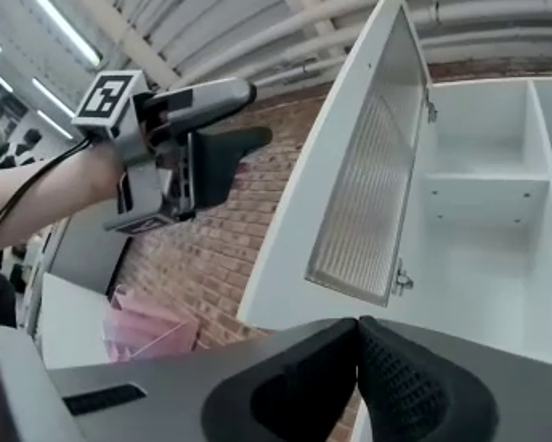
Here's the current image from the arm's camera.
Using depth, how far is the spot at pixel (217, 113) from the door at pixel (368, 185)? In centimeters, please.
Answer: My estimate is 19.8 cm.
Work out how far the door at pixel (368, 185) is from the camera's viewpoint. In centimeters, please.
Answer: Maybe 29.6 cm.
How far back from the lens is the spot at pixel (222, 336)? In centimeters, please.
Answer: The depth is 109.7 cm.
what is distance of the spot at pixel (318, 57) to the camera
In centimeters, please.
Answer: 133.1 cm or so.
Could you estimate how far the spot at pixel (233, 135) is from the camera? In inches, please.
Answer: Approximately 10.5 in.
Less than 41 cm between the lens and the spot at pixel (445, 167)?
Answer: no
